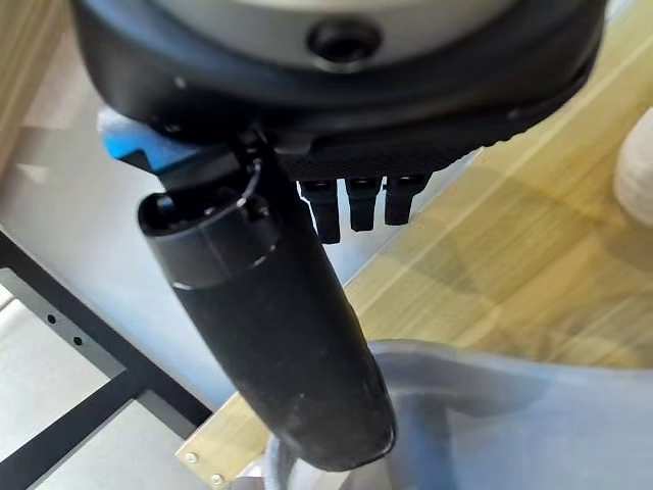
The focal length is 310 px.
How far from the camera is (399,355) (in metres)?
0.160

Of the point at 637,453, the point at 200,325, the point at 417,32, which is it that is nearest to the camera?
the point at 417,32

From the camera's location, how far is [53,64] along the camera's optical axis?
0.227m

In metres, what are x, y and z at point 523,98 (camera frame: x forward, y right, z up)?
(0.052, 0.034, 0.026)

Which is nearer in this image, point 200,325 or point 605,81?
point 200,325

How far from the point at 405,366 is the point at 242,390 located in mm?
113

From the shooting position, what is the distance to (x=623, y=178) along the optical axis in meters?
0.154

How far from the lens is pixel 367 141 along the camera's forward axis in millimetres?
61

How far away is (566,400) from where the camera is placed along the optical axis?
153 mm

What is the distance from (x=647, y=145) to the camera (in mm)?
136

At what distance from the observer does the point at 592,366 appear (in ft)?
0.559

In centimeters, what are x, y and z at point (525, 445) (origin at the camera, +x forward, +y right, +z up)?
(16.2, 10.6, -10.1)

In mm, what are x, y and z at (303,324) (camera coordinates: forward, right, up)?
(65, -5, -15)

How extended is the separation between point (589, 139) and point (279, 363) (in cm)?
19.5

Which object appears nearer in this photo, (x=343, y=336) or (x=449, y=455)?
(x=343, y=336)

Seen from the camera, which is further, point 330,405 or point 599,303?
point 599,303

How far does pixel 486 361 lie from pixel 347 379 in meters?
0.122

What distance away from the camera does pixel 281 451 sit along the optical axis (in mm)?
165

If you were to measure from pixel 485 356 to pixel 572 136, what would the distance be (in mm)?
125

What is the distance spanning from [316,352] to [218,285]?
2.6 centimetres

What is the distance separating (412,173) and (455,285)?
0.429ft

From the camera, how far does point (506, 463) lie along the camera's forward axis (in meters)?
0.167

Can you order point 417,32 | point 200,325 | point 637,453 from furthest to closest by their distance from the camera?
point 637,453 > point 200,325 > point 417,32
